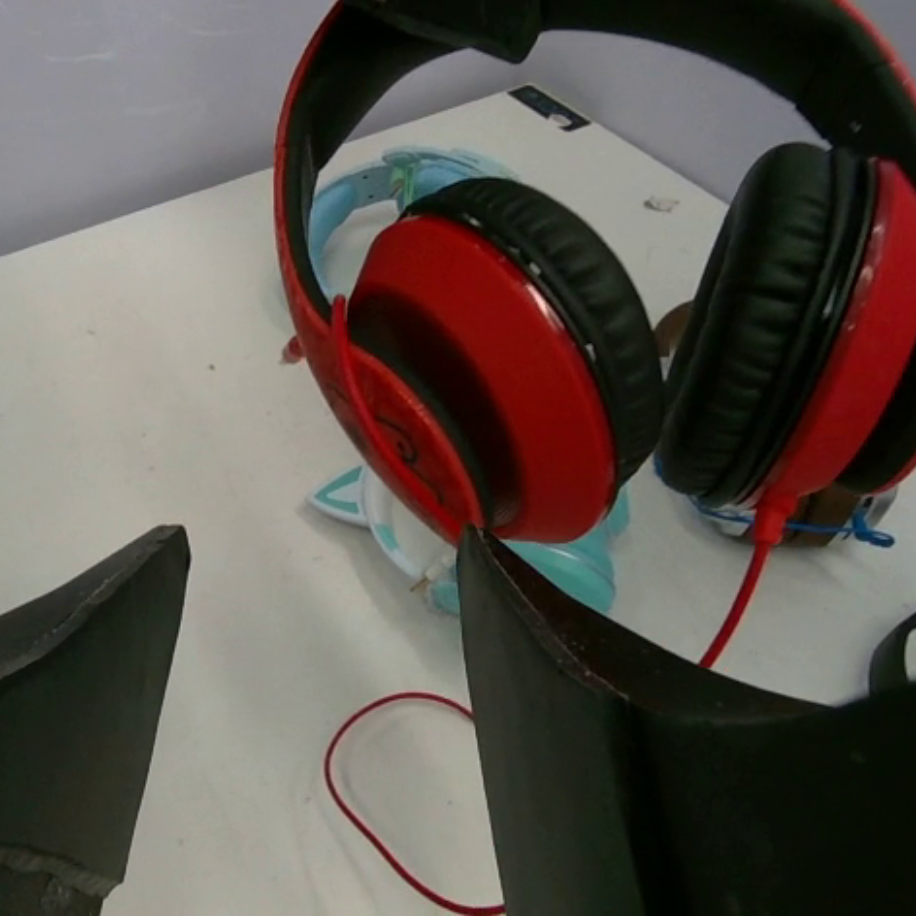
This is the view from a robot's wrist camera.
Query: Should the robot shift its gripper right or left to close the space between the gripper and the red-edged black headband located at (792, 37)?
Result: right
Query: Does the red-edged black headband located at (792, 37) need to move down or up in the image so that it reaches the headphones located at (488, 371)?
Result: down
Query: If the robot picked up the headphones located at (488, 371), which horizontal direction would it need to carry it to reach the red-edged black headband located at (792, 37)?
Result: right
